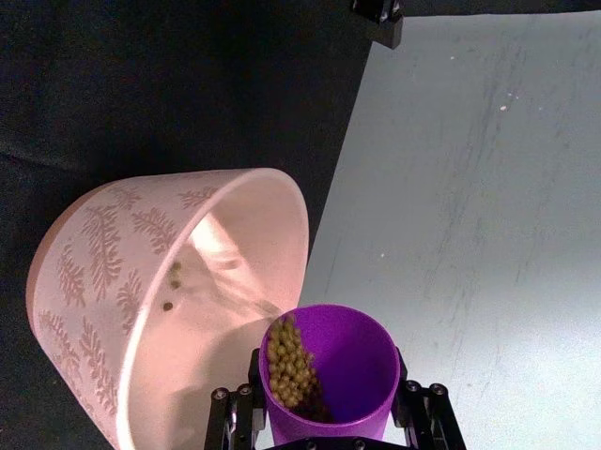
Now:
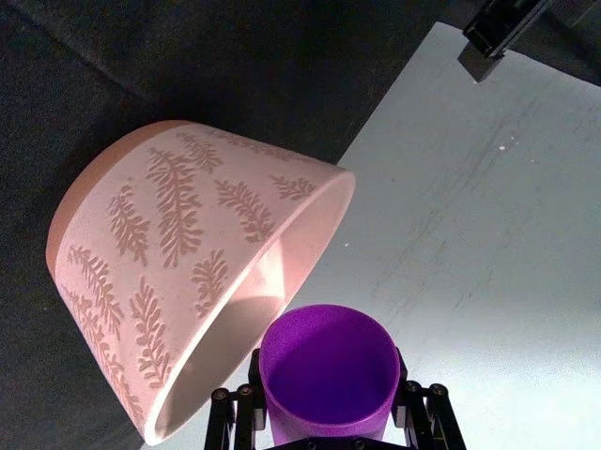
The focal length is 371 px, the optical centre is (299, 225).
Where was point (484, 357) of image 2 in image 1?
[569, 325]
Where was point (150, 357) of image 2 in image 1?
[102, 387]
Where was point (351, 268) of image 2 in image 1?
[395, 276]
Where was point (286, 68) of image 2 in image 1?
[219, 105]
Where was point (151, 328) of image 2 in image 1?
[97, 360]
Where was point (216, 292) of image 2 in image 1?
[135, 307]
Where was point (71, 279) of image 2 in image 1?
[47, 343]
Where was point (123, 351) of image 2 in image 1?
[87, 390]
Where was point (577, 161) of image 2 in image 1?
[588, 91]
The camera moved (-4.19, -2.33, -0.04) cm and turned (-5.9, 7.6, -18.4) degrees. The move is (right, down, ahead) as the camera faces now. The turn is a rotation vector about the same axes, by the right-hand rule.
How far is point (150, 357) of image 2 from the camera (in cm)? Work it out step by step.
Match in image 1: (102, 387)
Lens distortion: small
With the camera's turn undone = (102, 387) rotated by (5.9, -7.6, 18.4) degrees = (3, 275)
Parallax in x = 3 − 150 = -147 px
Pixels from centre = 3 − 299 = -296 px
Depth = (focal length × move right − pixels from centre × move ahead) / parallax = (371 × (-4.19) − (-296) × (-0.04)) / (-147) = (-1554.49 − 11.84) / (-147) = -1566.33 / (-147) = 10.7 cm
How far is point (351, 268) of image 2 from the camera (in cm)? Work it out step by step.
Match in image 1: (395, 276)
Lens distortion: small
With the camera's turn undone = (395, 276) rotated by (5.9, -7.6, 18.4) degrees = (330, 256)
Parallax in x = 330 − 351 = -21 px
Pixels from centre = 330 − 299 = 31 px
Depth = (focal length × move right − pixels from centre × move ahead) / parallax = (371 × (-4.19) − 31 × (-0.04)) / (-21) = (-1554.49 − (-1.24)) / (-21) = -1553.25 / (-21) = 74.0 cm
